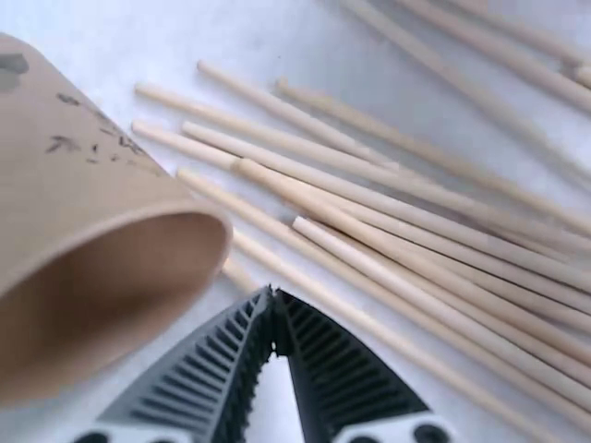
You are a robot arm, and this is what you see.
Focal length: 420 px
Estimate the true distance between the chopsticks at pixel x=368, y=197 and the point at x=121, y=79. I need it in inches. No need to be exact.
4

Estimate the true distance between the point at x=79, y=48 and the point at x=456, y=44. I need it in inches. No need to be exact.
6

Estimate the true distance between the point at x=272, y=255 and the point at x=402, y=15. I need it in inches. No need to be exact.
4

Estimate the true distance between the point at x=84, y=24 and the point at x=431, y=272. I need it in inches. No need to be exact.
6

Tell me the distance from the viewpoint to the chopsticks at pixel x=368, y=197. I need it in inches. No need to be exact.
6

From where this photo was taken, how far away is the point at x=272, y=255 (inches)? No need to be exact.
6

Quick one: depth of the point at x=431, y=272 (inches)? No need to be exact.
5

